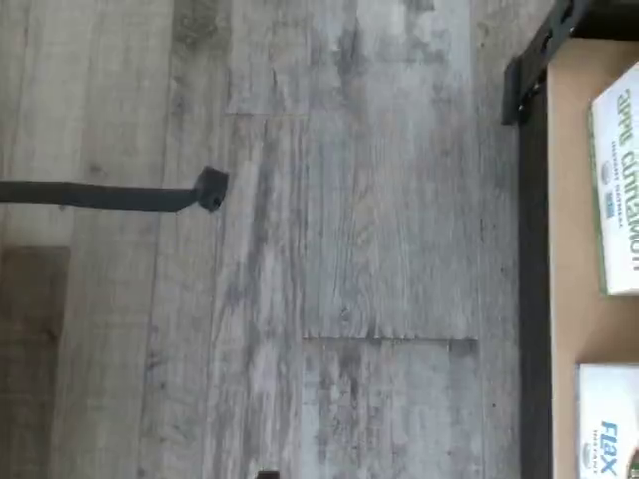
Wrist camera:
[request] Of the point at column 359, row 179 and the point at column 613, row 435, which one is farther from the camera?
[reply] The point at column 359, row 179.
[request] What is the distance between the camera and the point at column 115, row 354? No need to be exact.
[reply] Approximately 46 cm.
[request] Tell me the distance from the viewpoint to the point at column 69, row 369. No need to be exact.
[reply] Approximately 46 cm.
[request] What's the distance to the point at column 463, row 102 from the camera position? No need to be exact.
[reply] Approximately 49 cm.
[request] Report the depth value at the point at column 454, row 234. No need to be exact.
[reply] Approximately 47 cm.
